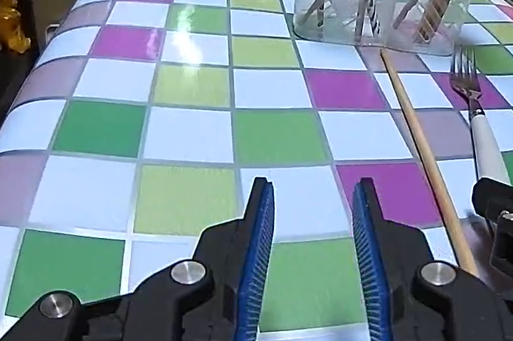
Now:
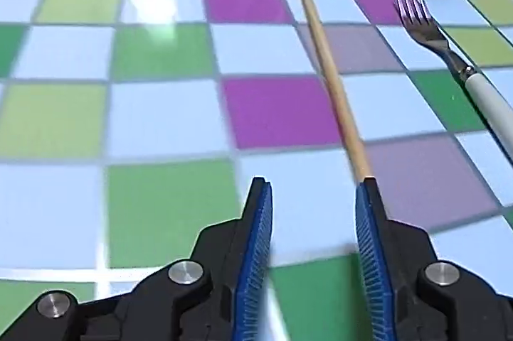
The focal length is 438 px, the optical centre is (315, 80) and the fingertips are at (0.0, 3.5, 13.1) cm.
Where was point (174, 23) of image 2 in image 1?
[283, 108]
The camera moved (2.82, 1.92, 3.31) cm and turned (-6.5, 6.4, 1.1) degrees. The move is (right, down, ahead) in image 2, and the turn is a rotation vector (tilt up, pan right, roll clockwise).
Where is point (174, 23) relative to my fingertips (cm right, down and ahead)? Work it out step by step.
Same point in image 1: (283, 108)
Lens distortion: too large to triangulate
Depth ≈ 22.9 cm
Right of the camera ≈ -7.7 cm
Down from the camera ≈ -3.1 cm
From the fingertips = (right, down, depth) − fingertips = (-7.7, -3.1, 22.9) − (0.0, 3.5, 13.1) = (-7.7, -6.6, 9.8) cm
Would closing now pinch that exact spot? no
